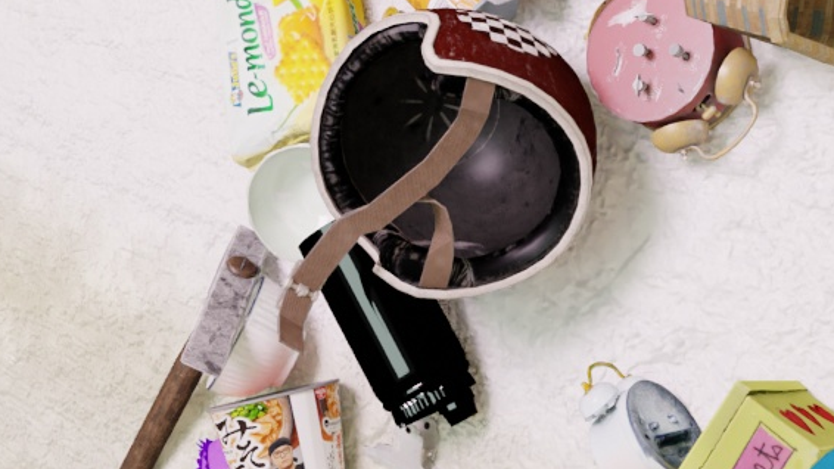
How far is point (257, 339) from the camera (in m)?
1.24
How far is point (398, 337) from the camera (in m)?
1.12
